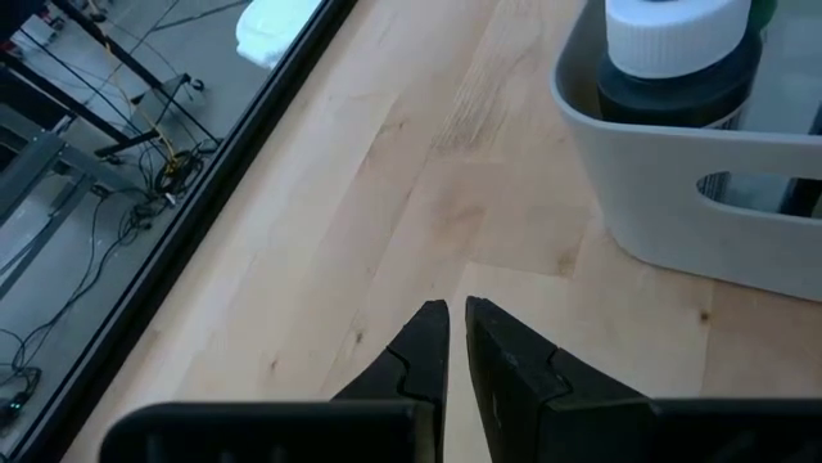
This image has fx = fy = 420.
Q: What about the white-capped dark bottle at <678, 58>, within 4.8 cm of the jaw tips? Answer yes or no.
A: No
